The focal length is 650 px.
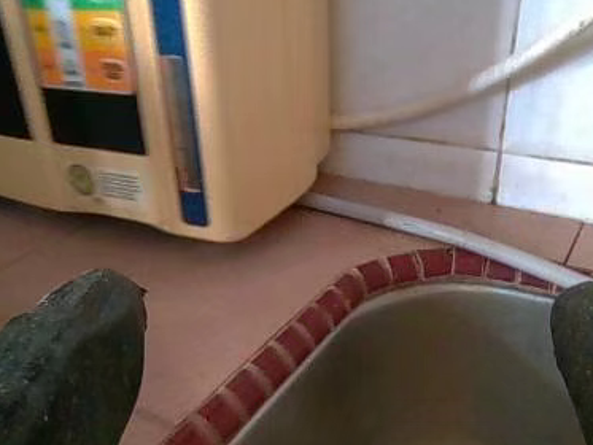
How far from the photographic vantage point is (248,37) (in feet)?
1.026

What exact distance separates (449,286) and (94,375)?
301mm

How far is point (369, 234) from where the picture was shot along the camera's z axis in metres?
0.393

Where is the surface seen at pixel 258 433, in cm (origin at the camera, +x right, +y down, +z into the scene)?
(-1.7, 9.1, 26.7)

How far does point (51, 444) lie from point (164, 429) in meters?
0.196

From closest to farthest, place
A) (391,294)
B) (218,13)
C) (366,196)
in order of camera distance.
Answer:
(218,13)
(391,294)
(366,196)

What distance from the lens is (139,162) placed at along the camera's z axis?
1.106 ft

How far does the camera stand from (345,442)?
356mm

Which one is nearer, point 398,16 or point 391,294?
point 391,294

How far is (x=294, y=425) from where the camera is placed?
29.8cm

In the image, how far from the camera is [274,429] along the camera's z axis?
27.9 centimetres

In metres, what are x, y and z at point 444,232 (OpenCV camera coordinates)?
(0.087, 0.006, 0.374)

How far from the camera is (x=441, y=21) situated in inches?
15.71

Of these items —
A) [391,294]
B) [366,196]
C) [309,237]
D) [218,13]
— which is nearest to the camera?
[218,13]

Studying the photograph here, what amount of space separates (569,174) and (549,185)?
1.4 cm

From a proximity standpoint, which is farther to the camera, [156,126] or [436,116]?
[436,116]

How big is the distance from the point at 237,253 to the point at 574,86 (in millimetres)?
220

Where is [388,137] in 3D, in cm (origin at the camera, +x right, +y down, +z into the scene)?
(6.4, -5.9, 44.6)

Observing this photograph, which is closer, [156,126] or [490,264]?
[156,126]

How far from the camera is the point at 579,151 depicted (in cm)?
38.6

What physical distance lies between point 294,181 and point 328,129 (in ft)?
0.256

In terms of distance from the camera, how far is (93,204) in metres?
0.369

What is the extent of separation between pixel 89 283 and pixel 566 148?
0.362m
